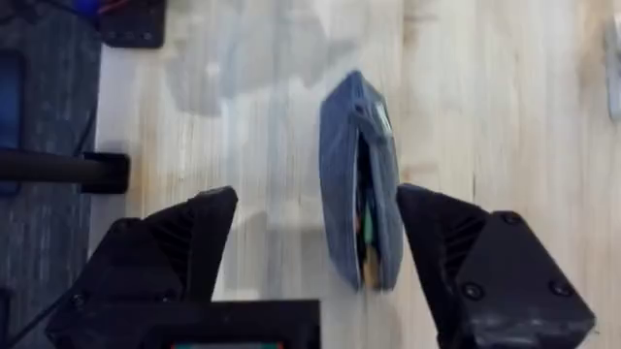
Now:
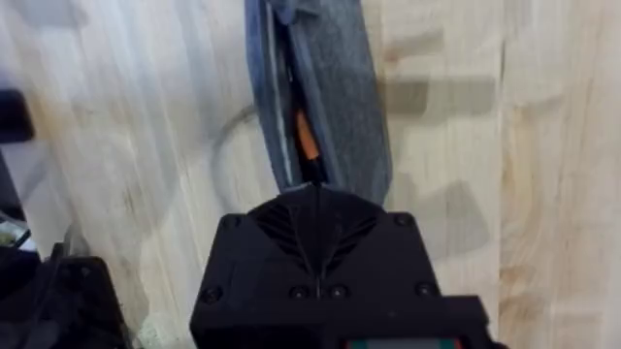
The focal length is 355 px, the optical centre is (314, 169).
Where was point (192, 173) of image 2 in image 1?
[248, 236]
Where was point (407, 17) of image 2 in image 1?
[416, 151]
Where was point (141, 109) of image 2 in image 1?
[222, 182]
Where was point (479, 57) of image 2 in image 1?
[460, 182]
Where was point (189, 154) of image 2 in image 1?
[250, 221]
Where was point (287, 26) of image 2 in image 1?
[367, 142]
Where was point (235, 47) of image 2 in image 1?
[302, 151]
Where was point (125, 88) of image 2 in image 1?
[214, 166]
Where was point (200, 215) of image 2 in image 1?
[245, 273]
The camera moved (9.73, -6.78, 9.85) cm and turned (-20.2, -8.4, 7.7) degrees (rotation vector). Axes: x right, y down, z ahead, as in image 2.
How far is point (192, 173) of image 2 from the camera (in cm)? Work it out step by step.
Same point in image 1: (248, 236)
Lens distortion: small
Without the rotation = (248, 236) rotated by (20.2, 8.4, -7.7) degrees = (302, 114)
Shift in x = 302 - 192 = 110 px
Pixels from centre = 302 - 314 = -12 px
Depth = (focal length × move right - pixels from centre × move ahead) / shift = (355 × 9.73 - (-12) × 9.85) / 110 = (3454.15 - (-118.2)) / 110 = 3572.35 / 110 = 32.5 cm
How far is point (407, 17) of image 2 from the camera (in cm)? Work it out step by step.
Same point in image 1: (416, 151)
Lens distortion: small
Without the rotation = (416, 151) rotated by (20.2, 8.4, -7.7) degrees = (476, -8)
Shift in x = 476 - 407 = 69 px
Pixels from centre = 476 - 314 = 162 px
Depth = (focal length × move right - pixels from centre × move ahead) / shift = (355 × 9.73 - 162 × 9.85) / 69 = (3454.15 - 1595.7) / 69 = 1858.45 / 69 = 26.9 cm
